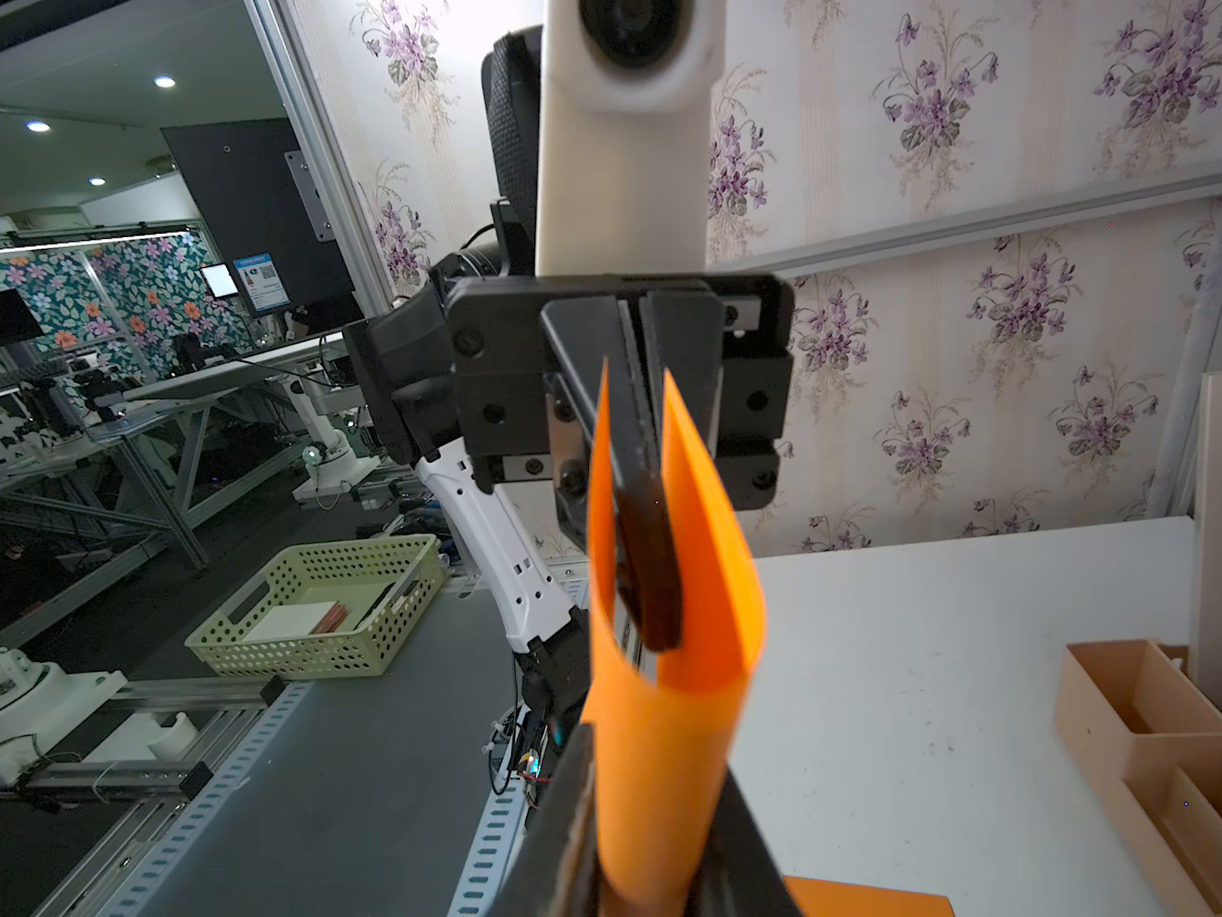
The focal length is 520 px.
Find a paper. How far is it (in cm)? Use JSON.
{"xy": [664, 800], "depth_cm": 5.9}
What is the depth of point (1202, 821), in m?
0.349
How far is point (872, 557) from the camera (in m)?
0.719
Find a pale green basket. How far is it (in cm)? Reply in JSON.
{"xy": [329, 571], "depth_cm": 89.1}
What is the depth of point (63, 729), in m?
0.693
